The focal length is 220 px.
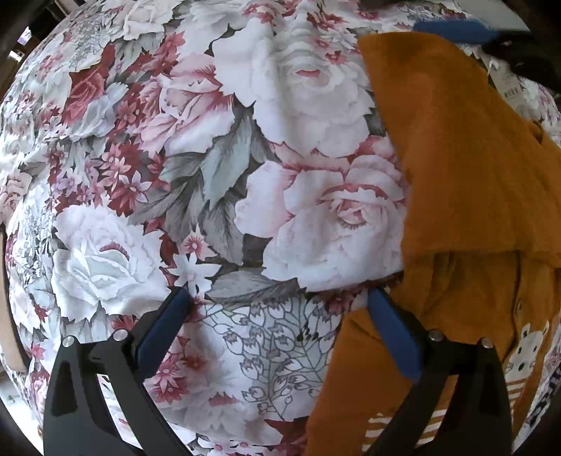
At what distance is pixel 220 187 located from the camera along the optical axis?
0.369 ft

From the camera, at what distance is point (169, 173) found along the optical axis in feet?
0.370

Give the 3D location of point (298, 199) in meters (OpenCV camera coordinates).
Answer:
(0.011, -0.016, 0.110)

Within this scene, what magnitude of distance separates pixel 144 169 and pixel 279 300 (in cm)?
11.2

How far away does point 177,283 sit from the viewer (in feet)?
0.363

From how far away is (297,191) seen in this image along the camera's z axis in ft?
0.361

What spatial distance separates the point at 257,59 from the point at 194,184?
91mm

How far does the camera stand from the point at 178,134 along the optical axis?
4.33 inches

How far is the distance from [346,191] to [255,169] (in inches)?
2.07

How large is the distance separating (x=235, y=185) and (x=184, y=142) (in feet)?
0.138

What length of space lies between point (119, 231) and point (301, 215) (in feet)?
0.361

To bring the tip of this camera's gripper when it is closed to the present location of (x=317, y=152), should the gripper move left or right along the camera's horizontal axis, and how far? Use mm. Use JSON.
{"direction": "right", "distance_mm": 23}

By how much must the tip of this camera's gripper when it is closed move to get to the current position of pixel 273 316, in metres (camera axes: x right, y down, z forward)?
(-0.001, 0.012, -0.018)

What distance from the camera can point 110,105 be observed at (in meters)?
0.107

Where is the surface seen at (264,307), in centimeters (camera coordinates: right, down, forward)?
(-0.6, 4.1, 11.2)

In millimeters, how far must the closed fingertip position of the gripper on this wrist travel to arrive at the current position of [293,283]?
21

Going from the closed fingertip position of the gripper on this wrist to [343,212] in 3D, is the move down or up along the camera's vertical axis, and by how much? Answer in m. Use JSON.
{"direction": "up", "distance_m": 0.045}

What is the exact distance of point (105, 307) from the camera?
102 millimetres

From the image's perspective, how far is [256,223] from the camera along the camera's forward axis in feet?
0.365

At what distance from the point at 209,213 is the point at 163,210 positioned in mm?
28

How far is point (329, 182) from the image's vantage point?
0.113 metres

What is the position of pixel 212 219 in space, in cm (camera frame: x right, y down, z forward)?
(-3.4, -0.7, 11.3)
